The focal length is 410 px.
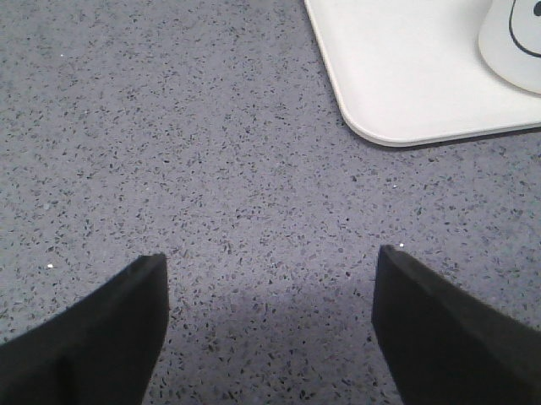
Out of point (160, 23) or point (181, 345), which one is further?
point (160, 23)

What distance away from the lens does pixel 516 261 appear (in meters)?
0.221

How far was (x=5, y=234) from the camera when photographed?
0.765ft

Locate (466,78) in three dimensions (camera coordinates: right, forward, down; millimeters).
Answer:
(135, 290, -73)

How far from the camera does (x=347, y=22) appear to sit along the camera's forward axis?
32.4 cm

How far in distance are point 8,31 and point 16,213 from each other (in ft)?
0.561

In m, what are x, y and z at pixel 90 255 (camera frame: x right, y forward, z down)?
(-0.098, 0.226, 0.039)

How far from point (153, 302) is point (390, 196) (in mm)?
173

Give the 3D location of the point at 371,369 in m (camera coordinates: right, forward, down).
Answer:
(0.047, 0.194, 0.086)

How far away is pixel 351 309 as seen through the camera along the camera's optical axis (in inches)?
8.22

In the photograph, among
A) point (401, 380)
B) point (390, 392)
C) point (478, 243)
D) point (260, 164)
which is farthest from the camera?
point (260, 164)

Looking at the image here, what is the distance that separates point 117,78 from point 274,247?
171mm

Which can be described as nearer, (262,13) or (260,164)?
(260,164)

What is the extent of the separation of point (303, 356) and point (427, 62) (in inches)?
8.65

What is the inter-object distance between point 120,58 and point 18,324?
192 mm

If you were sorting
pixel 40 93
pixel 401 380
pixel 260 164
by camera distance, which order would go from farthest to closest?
pixel 40 93
pixel 260 164
pixel 401 380

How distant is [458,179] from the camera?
0.248m

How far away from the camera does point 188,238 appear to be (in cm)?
23.0

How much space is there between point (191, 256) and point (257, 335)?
0.055 meters

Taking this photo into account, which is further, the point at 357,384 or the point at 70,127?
the point at 70,127

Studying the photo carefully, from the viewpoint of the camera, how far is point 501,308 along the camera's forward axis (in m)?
0.208

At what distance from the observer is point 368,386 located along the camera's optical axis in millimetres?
190

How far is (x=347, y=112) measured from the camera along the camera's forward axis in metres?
0.261
